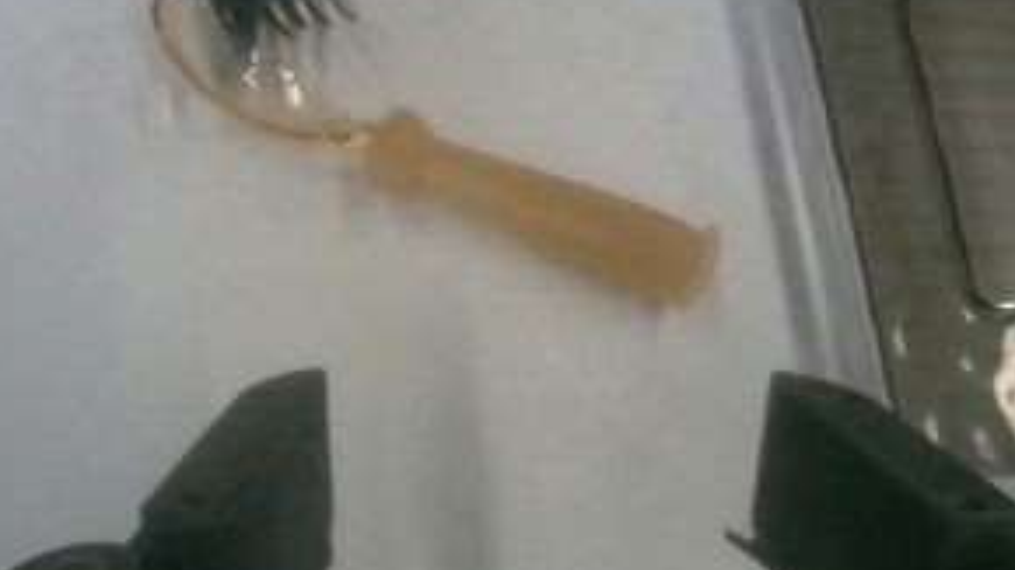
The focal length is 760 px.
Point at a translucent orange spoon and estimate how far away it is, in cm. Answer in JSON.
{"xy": [631, 243], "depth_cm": 17.1}
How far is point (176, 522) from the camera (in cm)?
6.6
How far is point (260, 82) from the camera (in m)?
0.17
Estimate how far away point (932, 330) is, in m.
0.18
